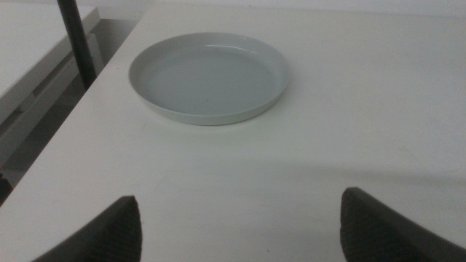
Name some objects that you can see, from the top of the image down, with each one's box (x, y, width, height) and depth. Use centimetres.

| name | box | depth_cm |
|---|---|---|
| black metal pole | [58, 0, 38, 90] | 36.9 |
| gray round plate | [129, 33, 160, 92] | 39.7 |

